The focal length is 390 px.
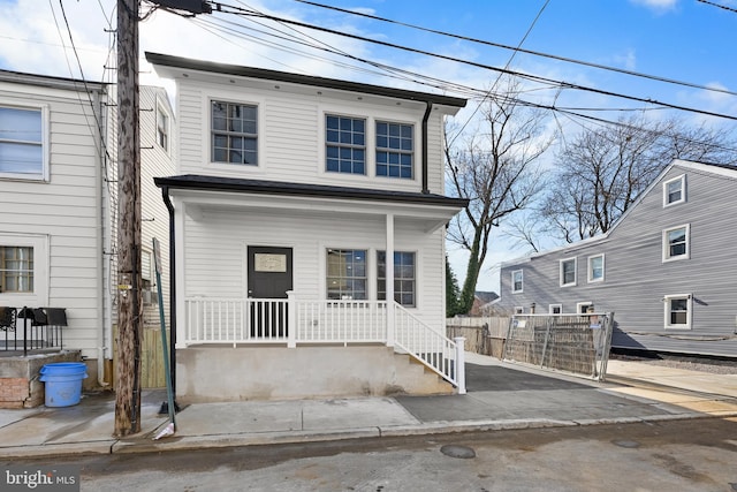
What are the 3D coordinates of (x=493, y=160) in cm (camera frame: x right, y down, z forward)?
(759, -517, 2397)

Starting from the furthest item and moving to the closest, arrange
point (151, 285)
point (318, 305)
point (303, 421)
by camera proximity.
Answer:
point (151, 285) → point (318, 305) → point (303, 421)

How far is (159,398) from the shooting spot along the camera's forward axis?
752 centimetres

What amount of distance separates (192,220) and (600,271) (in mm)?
17044

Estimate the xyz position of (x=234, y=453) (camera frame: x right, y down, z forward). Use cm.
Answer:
(-169, 262, 498)

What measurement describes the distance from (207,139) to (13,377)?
5.59m

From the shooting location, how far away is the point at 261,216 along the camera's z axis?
28.5ft

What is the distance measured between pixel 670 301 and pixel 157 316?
1715 centimetres

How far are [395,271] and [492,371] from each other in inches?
169

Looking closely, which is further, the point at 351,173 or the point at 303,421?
the point at 351,173

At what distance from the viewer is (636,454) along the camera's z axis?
5.00 m

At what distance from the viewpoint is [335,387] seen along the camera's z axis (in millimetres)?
7508

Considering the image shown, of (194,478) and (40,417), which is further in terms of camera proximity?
(40,417)

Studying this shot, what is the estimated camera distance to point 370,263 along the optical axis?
365 inches

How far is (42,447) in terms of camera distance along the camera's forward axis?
4977 mm

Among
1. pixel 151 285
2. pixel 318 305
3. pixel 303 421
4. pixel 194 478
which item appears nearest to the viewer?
pixel 194 478

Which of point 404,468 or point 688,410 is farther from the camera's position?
point 688,410

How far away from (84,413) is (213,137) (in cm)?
580

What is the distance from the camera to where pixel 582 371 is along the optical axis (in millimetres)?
10398

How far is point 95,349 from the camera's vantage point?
8.07 m

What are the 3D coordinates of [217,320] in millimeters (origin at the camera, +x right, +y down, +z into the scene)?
(-3192, 1578, 8320)

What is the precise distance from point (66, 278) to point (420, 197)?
7.40m

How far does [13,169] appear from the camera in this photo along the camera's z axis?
26.2 feet
